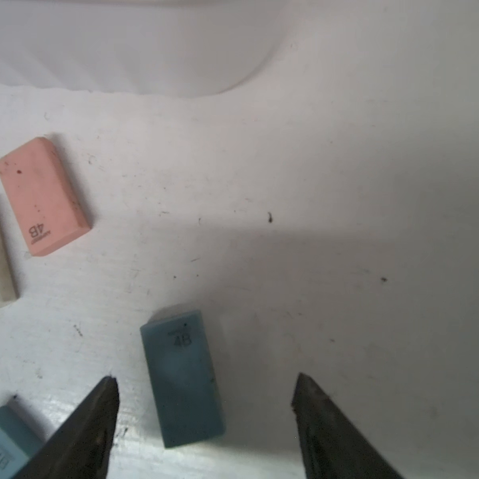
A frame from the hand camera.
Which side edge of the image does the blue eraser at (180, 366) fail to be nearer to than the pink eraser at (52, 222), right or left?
Left
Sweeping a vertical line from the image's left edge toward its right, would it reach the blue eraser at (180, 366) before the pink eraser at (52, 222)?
No
